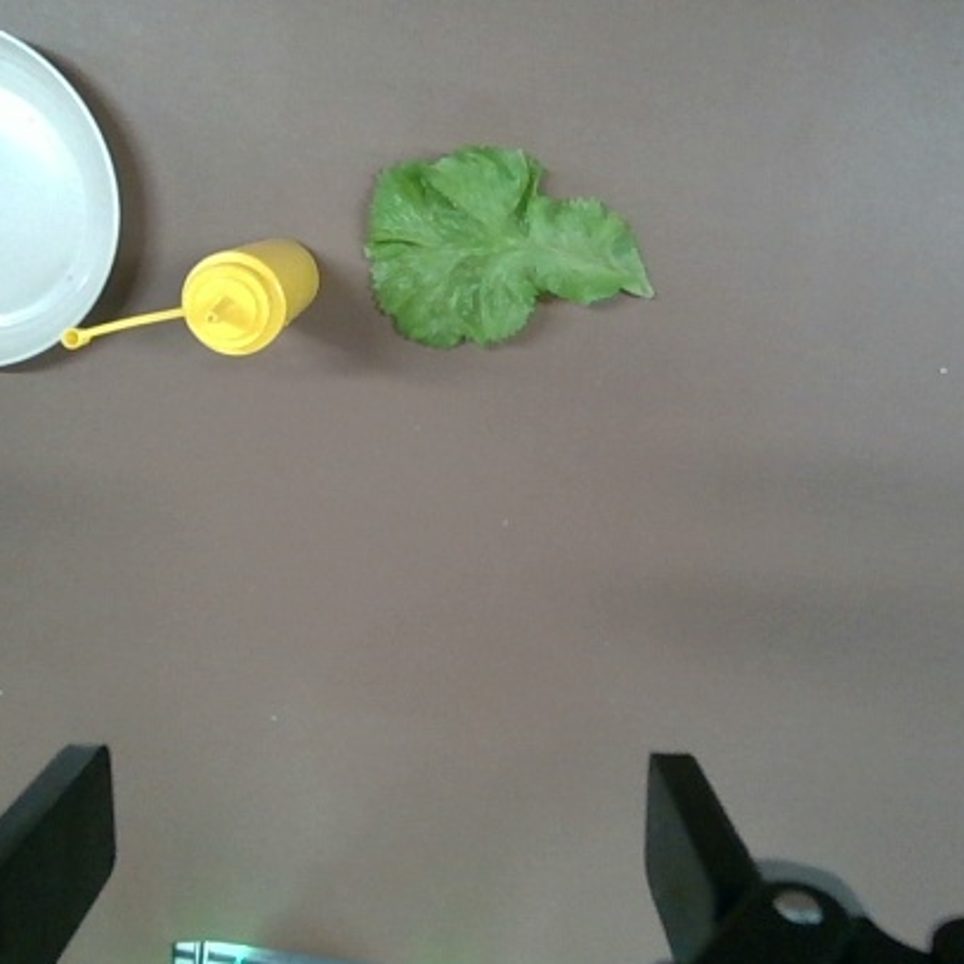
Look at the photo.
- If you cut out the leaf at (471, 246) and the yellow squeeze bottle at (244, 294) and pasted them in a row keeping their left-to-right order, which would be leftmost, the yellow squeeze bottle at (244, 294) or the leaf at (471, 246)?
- The yellow squeeze bottle
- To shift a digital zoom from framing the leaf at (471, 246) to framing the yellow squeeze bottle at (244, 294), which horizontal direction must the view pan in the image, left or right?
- Left
